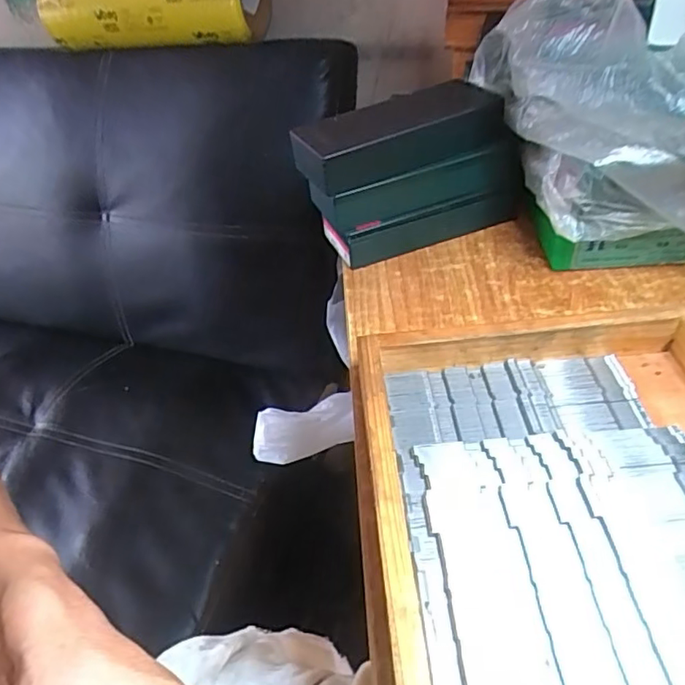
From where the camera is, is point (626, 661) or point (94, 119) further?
point (94, 119)

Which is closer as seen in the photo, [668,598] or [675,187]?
[668,598]

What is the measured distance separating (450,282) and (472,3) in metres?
0.268

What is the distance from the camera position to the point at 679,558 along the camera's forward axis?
0.245 metres

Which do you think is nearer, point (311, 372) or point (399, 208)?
point (399, 208)

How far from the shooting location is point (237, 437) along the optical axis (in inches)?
30.40

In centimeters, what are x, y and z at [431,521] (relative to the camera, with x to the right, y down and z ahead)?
(4.3, 8.5, 26.9)

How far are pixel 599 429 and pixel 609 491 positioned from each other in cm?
4.0

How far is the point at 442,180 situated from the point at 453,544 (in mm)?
273

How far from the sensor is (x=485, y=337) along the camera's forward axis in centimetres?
32.8

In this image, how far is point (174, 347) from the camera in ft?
3.064

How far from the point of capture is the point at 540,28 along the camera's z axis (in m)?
0.354

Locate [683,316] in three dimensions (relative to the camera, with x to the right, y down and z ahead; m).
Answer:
(0.197, -0.015, 0.324)

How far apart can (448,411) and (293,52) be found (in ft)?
1.936

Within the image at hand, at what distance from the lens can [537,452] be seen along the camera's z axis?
11.45 inches

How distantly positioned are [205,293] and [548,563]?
0.709 meters

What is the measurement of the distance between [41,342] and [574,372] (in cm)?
96.3

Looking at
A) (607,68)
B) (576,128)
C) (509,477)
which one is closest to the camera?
(509,477)

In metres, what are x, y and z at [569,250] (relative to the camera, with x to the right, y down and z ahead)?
(0.162, -0.065, 0.401)

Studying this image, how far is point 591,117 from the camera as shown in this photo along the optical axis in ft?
1.110

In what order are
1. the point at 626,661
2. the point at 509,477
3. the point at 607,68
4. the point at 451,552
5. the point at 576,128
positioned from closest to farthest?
the point at 626,661
the point at 451,552
the point at 509,477
the point at 607,68
the point at 576,128

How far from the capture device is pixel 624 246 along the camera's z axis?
0.396 meters

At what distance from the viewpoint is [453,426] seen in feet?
1.020
